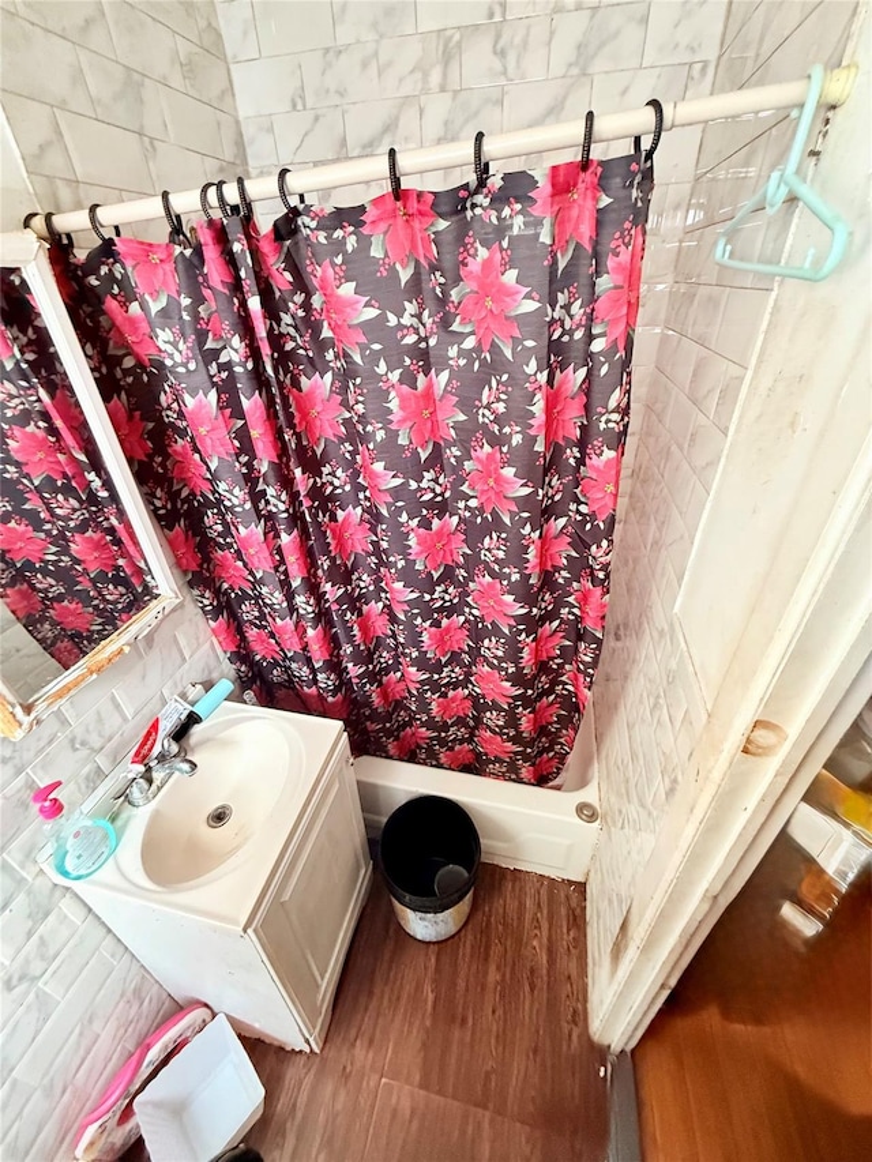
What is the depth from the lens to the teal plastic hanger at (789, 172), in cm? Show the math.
Edges: (824, 70), (716, 263)
Actual span across the view ≈ 23.7 cm
Span in pixels = √((824 - 716)² + (263 - 70)²) = 221 px
Focal length ≈ 500 px
Depth = focal length · actual span / span in pixels = 500 · 23.7 / 221 = 53.6 cm
